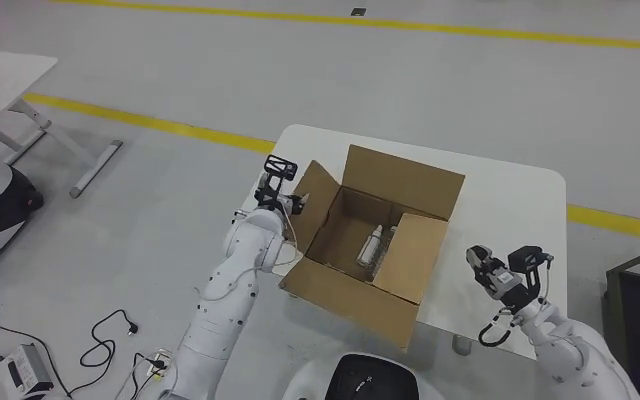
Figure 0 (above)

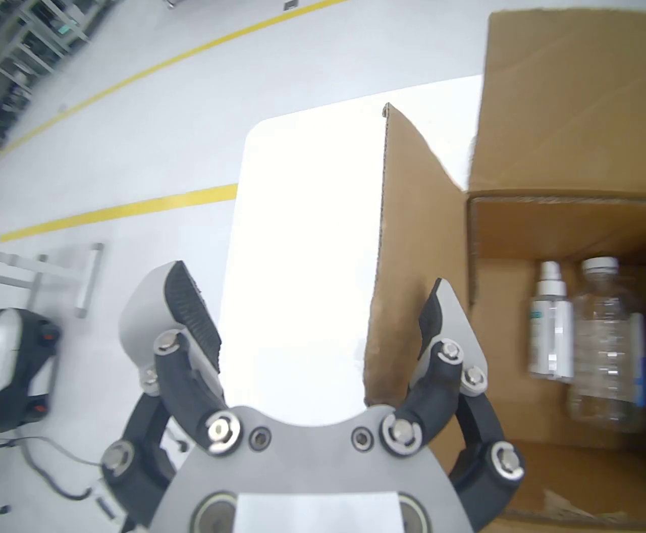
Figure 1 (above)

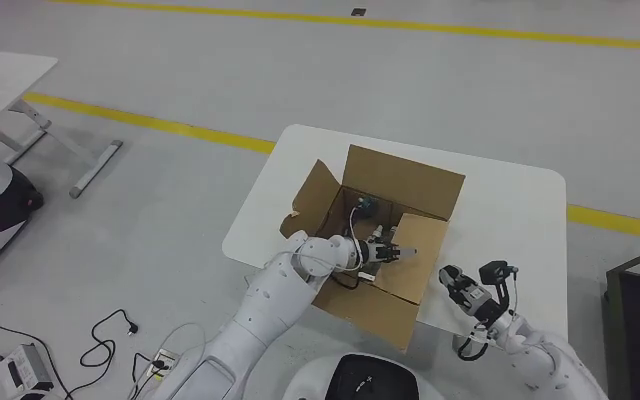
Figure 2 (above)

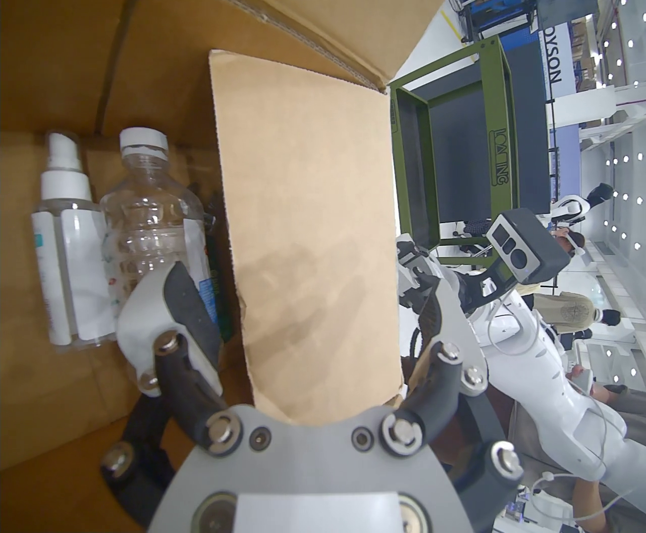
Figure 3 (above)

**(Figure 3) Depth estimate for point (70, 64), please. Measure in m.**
0.10 metres

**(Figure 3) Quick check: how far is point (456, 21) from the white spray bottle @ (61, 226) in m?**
4.90 metres

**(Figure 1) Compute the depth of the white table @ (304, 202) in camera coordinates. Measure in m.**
0.43 metres

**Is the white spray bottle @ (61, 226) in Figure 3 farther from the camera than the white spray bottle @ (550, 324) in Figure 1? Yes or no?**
no

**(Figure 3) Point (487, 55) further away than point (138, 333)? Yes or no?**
yes

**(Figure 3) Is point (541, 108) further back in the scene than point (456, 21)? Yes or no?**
no

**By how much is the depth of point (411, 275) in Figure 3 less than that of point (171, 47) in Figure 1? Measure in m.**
1.77 metres

